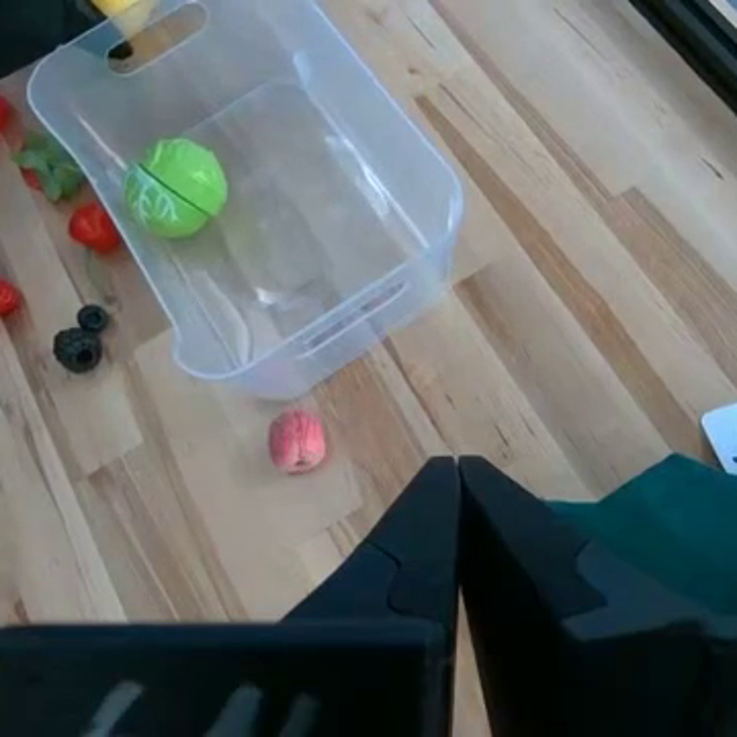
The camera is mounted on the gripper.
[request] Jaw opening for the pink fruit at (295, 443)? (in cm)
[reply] I'd estimate 2.9 cm.
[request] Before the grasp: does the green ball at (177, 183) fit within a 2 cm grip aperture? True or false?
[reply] false
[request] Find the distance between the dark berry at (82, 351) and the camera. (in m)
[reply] Estimated at 0.361 m.
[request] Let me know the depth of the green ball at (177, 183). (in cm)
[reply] It's about 35.6 cm away.
